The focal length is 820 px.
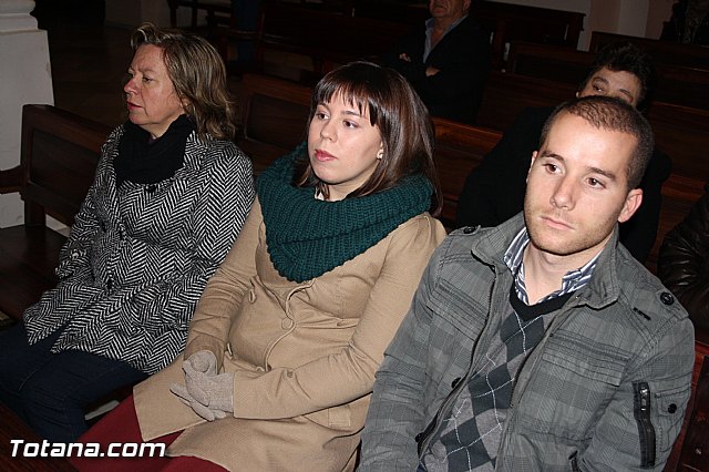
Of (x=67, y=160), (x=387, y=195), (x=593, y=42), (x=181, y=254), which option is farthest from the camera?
(x=593, y=42)

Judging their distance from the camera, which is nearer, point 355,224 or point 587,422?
point 587,422

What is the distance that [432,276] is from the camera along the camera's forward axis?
187 centimetres

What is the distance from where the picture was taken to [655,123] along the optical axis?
12.4 feet

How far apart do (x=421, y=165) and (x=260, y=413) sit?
75cm

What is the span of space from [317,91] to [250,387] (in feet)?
2.51

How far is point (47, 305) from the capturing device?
267 cm

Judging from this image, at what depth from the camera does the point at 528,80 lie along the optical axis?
4449mm

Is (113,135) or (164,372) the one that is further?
(113,135)

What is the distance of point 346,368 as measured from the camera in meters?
2.01

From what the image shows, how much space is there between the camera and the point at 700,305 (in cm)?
223

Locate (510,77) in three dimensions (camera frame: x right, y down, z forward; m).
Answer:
(0.87, -0.89, 4.58)

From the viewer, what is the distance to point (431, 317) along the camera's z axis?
1.88 meters

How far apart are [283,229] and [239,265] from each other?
260mm

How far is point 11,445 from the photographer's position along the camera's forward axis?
6.31 ft

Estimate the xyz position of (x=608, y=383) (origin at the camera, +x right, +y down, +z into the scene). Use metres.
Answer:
(0.50, 0.29, 1.61)

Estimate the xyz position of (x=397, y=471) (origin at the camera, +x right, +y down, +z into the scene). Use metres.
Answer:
(0.09, 0.52, 1.82)

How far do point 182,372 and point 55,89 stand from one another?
6.23 metres

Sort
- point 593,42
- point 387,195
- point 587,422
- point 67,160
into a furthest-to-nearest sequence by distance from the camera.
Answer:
point 593,42 > point 67,160 > point 387,195 > point 587,422

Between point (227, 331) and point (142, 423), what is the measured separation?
1.09 feet

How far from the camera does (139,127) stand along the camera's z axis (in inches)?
110

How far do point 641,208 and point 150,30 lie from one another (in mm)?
1679

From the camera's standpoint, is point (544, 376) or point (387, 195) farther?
point (387, 195)
